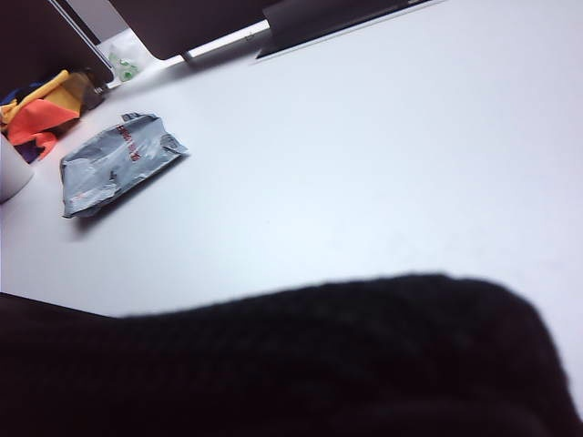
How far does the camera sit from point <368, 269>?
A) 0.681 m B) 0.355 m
B
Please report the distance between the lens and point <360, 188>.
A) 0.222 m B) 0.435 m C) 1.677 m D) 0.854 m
B
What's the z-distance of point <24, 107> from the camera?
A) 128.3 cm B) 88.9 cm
A
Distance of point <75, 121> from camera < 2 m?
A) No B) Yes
B
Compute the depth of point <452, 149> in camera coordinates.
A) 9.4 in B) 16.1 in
B
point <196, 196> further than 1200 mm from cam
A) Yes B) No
B
